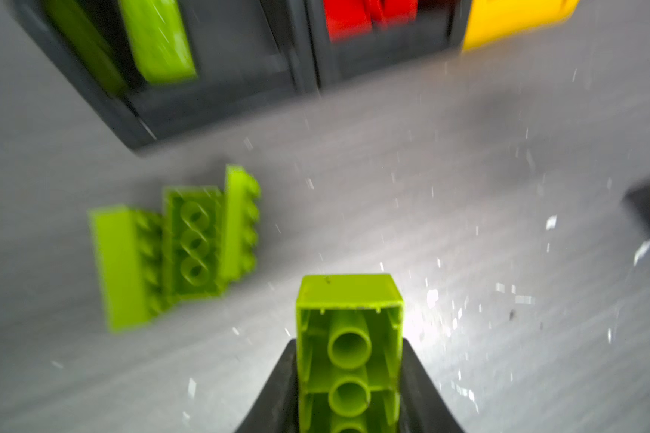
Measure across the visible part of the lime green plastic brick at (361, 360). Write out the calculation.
Real size ≈ 3.0 cm
Edge pixels: (297, 360), (401, 360)
Size in pixels = 401 - 297 = 104 px
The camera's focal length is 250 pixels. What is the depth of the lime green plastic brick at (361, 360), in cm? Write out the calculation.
Distance from the camera = focal length * real size / size in pixels = 250 * 3.0 / 104 = 7.2 cm
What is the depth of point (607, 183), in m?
0.254
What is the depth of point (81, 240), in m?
0.166
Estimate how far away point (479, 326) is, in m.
0.213
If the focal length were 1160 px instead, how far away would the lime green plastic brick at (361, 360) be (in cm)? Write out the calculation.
Distance from the camera = focal length * real size / size in pixels = 1160 * 3.0 / 104 = 33.5 cm
